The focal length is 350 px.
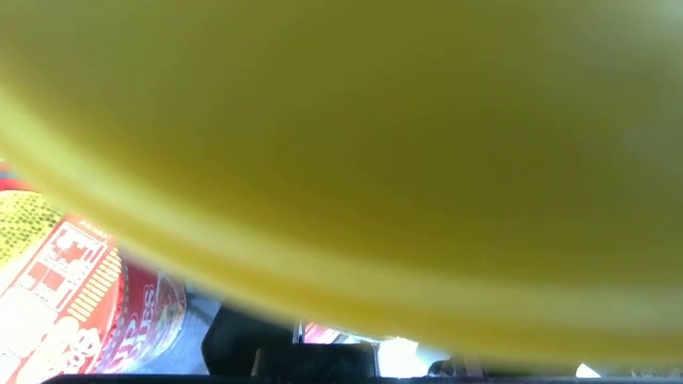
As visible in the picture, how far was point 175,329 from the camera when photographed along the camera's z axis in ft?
0.65

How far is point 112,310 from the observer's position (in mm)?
117

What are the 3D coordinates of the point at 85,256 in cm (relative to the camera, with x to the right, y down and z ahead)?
(-9.1, 2.1, 12.3)

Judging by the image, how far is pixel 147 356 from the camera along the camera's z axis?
0.17 m

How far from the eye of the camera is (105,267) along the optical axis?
0.12m

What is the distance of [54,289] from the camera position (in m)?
0.12

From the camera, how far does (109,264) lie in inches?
4.82

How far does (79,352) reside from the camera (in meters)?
0.11

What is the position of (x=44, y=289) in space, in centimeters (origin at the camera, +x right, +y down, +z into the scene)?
(-10.2, 3.2, 11.8)

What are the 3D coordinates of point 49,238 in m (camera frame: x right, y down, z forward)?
(-0.105, 0.015, 0.124)

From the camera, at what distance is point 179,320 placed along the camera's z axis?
200mm

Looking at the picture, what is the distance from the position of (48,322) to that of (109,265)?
0.081 ft

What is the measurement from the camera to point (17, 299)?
117mm
